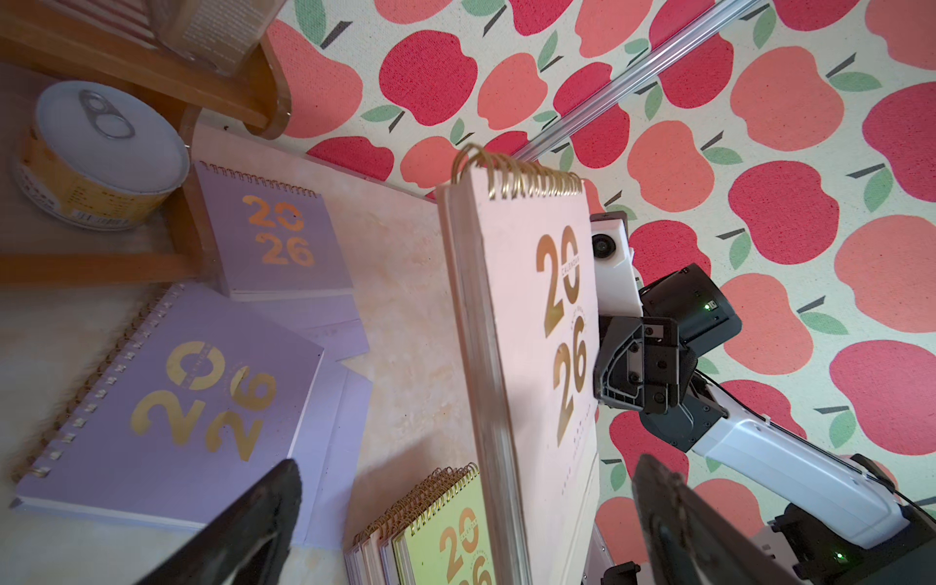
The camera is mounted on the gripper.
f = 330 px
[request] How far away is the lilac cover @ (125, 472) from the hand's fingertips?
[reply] 24.9 cm
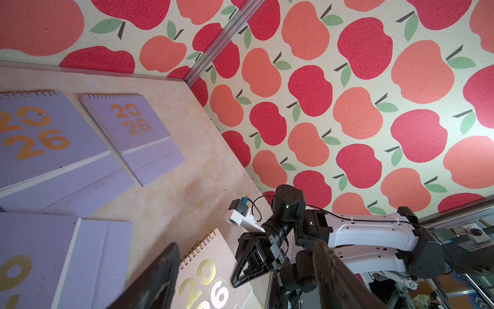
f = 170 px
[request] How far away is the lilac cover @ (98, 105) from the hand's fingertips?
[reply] 43.7 cm
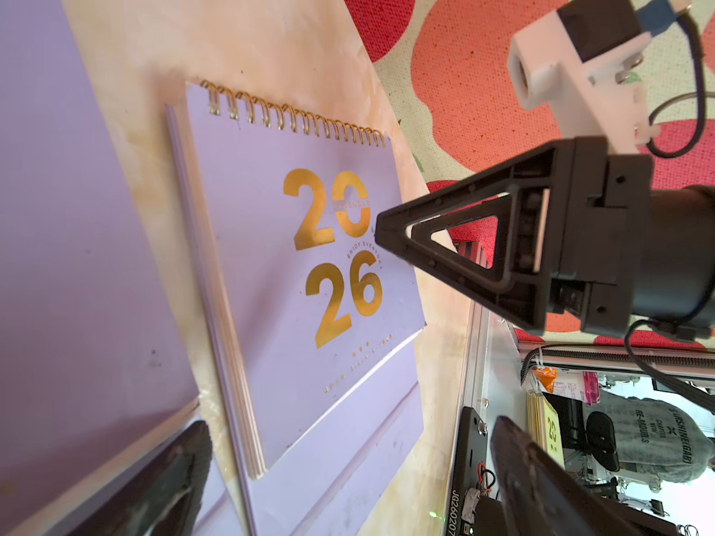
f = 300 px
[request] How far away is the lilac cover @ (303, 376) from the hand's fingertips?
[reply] 4.7 cm
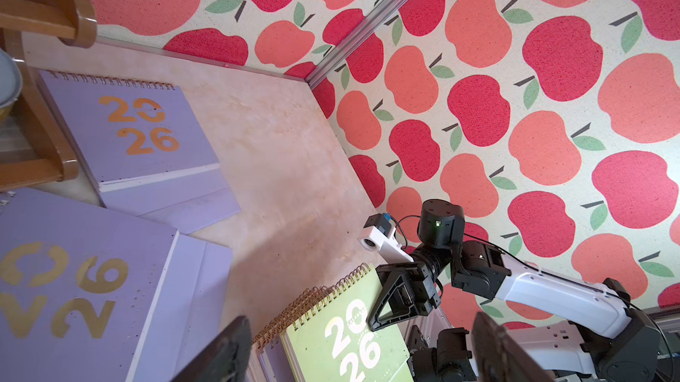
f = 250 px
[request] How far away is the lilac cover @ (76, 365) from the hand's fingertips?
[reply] 27.8 cm
